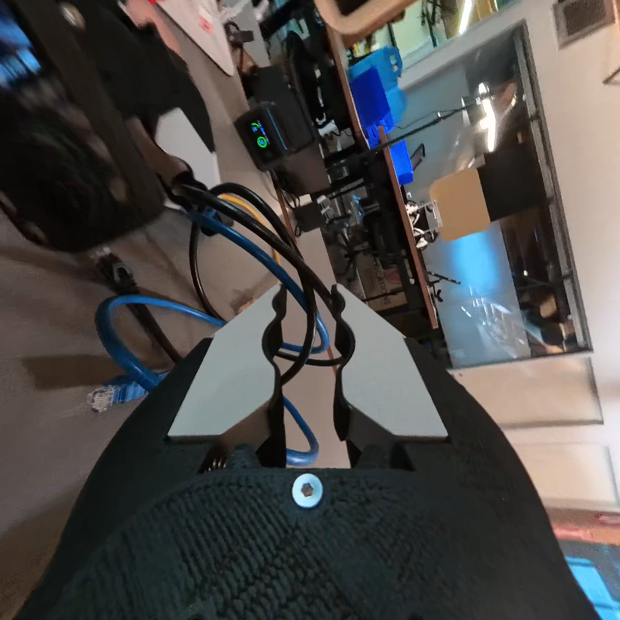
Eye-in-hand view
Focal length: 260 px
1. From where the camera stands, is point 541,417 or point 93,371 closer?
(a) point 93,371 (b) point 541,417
a
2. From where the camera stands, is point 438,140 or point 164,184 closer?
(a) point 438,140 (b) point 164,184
b
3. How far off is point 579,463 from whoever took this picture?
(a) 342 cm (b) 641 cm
a
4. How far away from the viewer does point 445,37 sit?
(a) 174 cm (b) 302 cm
b
